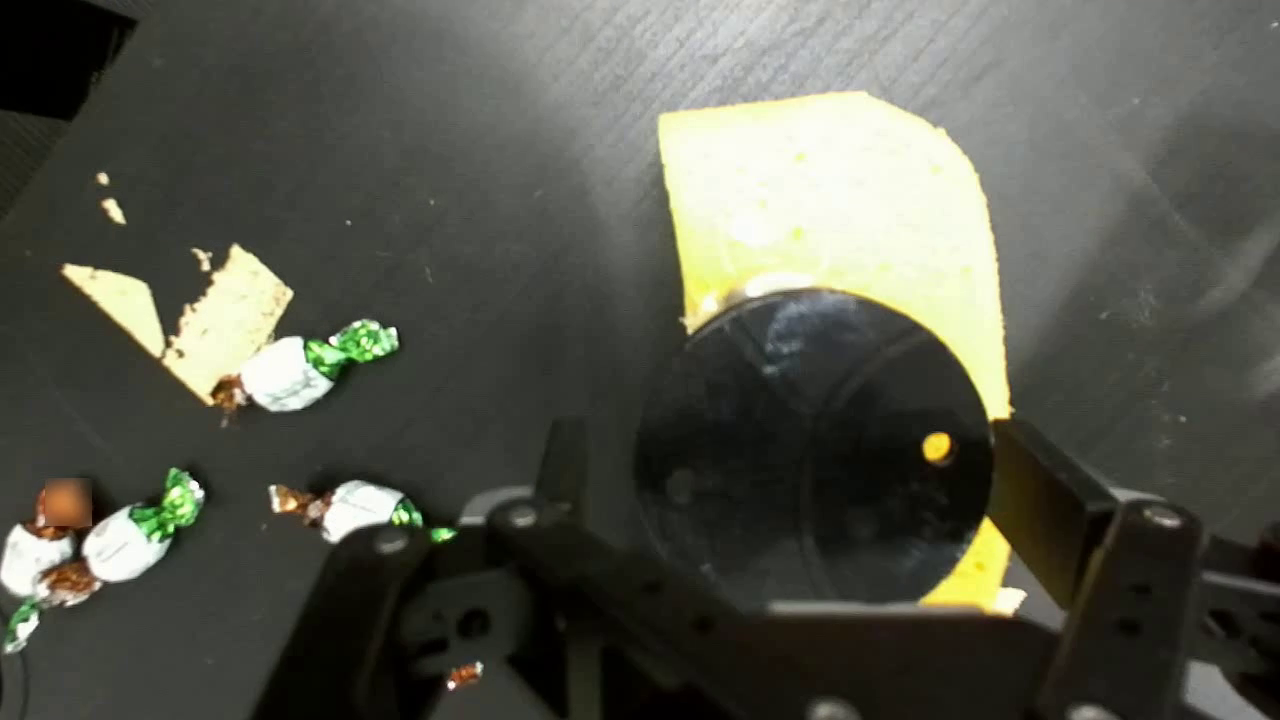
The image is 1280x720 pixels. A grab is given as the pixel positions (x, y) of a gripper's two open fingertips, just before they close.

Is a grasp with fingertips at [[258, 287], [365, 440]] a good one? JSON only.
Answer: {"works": true}

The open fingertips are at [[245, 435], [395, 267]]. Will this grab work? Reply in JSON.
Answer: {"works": false, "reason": "blocked"}

